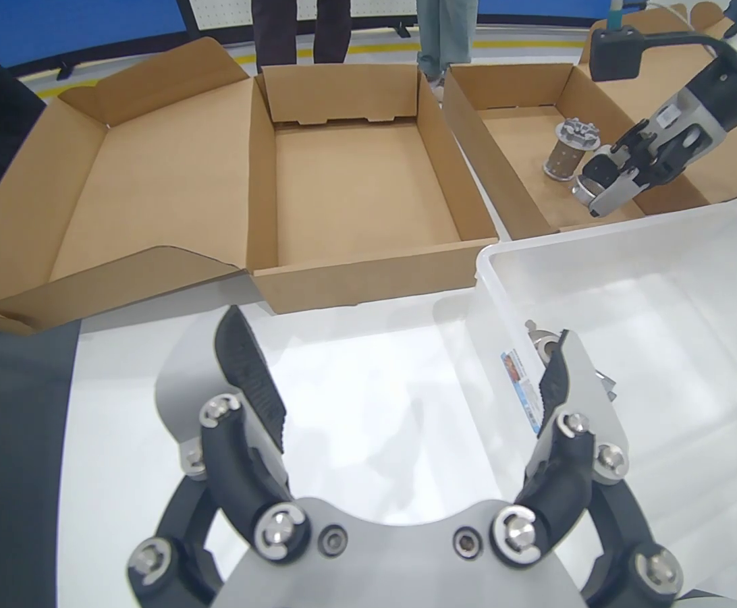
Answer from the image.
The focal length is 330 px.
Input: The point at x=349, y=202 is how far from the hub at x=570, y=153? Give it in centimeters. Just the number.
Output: 28.3
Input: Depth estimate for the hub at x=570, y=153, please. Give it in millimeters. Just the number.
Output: 389
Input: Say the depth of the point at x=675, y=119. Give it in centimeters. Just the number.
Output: 25.1
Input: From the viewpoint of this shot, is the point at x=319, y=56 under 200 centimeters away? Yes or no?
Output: yes
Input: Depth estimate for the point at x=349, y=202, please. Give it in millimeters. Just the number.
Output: 392
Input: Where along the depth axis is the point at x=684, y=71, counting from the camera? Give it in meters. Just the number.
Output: 0.406
